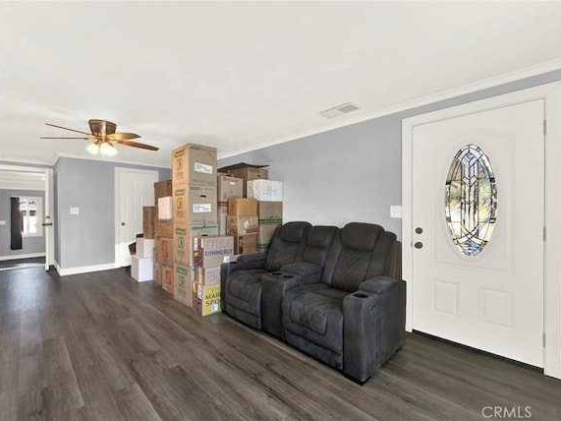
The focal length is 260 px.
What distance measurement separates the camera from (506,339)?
87.4 inches

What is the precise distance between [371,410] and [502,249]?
5.52 feet

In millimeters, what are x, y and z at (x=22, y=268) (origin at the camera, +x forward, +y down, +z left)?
(5497, 1236, 5557)

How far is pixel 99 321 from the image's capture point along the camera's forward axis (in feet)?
9.51

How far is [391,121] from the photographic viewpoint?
286cm

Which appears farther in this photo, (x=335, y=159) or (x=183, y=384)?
(x=335, y=159)

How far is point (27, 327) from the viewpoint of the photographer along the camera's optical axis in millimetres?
2729

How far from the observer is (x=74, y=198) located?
4952 mm

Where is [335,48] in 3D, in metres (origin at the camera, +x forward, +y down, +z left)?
(1.77, -1.07, -0.36)

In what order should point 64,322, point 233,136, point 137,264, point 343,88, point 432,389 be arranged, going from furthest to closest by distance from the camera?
point 137,264, point 233,136, point 64,322, point 343,88, point 432,389

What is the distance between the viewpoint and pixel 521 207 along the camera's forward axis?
2167 mm

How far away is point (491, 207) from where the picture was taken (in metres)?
2.32

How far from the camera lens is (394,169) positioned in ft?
9.28

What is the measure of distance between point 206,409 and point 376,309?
4.39ft

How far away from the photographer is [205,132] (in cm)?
359

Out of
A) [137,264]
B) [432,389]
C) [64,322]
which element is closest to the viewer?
[432,389]

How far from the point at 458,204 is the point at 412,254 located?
63 centimetres

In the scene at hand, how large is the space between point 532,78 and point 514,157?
1.99 feet

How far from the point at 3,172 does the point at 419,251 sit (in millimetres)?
8704

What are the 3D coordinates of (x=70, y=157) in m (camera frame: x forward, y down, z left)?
(4.88, -1.00, 3.99)

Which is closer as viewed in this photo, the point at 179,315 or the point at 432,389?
the point at 432,389

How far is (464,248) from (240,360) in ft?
7.24

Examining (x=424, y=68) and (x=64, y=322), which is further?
(x=64, y=322)
